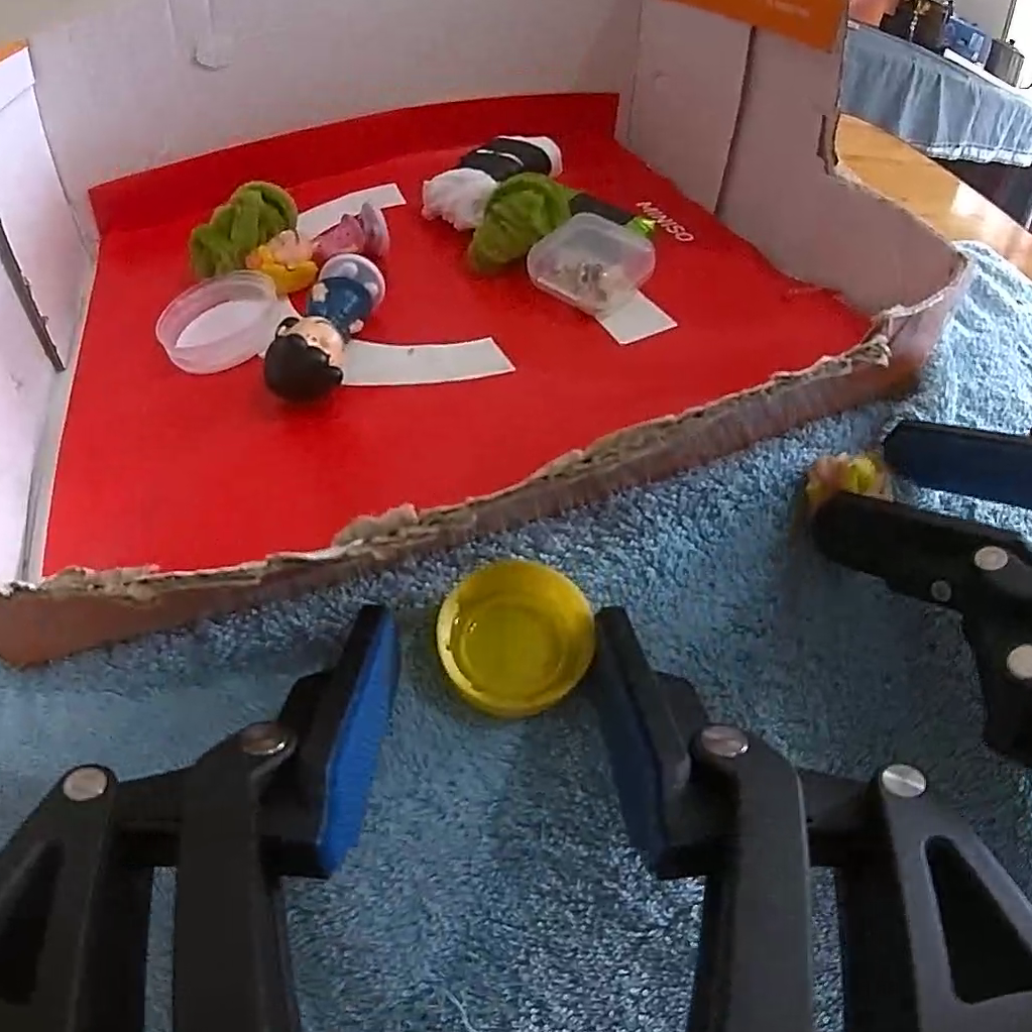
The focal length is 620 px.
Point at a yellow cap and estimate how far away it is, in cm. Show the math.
Position in the image: (517, 644)
Edge pixels: (459, 692), (570, 581)
Apparent size = sqrt((570 - 459)^2 + (692 - 581)^2) = 157 px
Real size ≈ 3.0 cm
Distance = focal length * real size / apparent size = 620 * 3.0 / 157 = 11.8 cm
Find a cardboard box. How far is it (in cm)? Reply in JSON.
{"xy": [706, 71], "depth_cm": 21.1}
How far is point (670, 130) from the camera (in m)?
0.248
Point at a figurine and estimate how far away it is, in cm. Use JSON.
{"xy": [303, 362], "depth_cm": 14.5}
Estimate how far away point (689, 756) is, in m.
0.074
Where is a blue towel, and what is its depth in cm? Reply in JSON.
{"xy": [493, 931], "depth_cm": 8.7}
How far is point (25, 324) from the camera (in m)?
0.157
